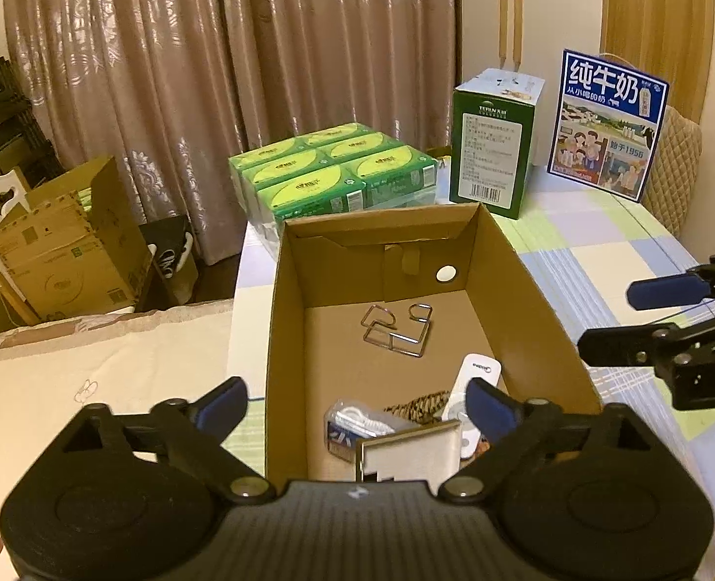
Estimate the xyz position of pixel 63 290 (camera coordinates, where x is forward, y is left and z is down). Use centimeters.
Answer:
(82.9, 86.9, -0.3)

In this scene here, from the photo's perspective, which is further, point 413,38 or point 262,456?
point 413,38

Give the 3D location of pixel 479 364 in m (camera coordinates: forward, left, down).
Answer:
(0.357, -0.125, 0.075)

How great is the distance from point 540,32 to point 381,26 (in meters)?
0.642

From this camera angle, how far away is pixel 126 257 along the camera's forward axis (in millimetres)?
934

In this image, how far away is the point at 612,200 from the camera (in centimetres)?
61.3

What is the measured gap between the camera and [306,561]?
4.2 centimetres

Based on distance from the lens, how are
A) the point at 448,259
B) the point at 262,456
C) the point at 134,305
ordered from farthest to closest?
the point at 134,305
the point at 448,259
the point at 262,456

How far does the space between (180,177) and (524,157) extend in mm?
1431

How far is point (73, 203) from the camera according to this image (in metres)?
0.701

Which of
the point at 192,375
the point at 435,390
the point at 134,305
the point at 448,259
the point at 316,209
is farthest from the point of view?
the point at 134,305

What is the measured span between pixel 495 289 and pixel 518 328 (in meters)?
0.059

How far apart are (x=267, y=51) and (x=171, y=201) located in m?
0.802

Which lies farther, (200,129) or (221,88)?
(200,129)

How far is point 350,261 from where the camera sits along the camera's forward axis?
0.404 metres

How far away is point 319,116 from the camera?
1396 millimetres

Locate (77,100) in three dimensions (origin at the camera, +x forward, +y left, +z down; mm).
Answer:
(1043, 1172, -799)

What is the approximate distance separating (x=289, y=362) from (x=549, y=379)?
0.220 m

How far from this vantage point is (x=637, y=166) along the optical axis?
1.838 feet

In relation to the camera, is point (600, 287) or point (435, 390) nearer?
point (435, 390)

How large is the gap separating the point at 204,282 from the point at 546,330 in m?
1.614

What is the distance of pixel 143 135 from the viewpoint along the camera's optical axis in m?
1.249

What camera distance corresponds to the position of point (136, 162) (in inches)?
51.87
